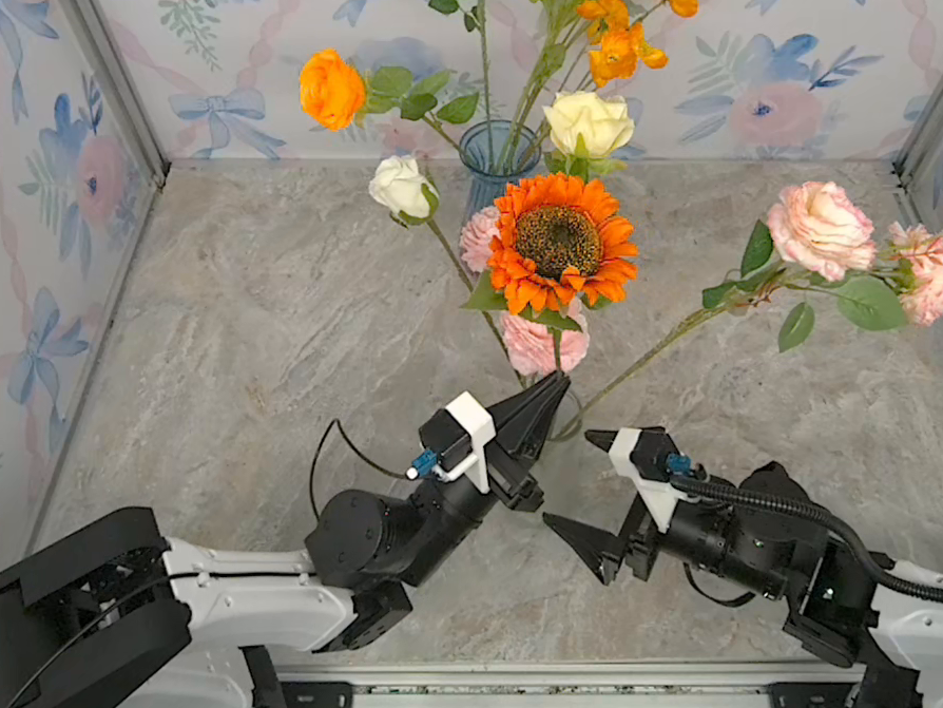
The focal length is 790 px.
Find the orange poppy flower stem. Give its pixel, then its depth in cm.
(618, 45), 83.4 cm
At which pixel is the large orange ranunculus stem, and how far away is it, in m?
(337, 96), 0.720 m
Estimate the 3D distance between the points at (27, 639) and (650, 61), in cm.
70.8
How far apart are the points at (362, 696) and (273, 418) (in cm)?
32.7
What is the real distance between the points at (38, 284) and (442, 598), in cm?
61.1
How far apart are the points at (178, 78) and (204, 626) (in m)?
0.87
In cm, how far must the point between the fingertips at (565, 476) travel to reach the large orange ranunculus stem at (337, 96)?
41.4
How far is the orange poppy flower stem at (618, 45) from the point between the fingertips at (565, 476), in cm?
44.4
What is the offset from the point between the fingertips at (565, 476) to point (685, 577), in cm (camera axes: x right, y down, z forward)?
10.6, 8.4, -2.8
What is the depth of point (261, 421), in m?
0.96
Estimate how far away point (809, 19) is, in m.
1.07
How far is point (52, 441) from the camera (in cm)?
98.7
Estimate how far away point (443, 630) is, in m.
0.81
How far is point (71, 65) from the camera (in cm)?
105.1
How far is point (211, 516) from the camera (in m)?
0.89
